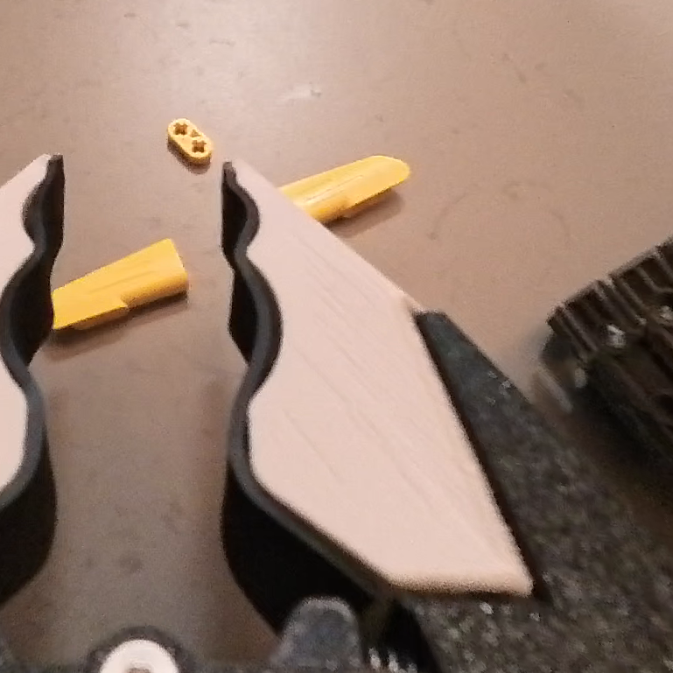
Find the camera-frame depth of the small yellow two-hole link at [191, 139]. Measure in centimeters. 19.2
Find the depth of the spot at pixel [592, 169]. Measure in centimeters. 21.8
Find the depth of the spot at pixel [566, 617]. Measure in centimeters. 7.2
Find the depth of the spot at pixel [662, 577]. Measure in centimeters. 7.7
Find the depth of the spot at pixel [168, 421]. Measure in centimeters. 17.2
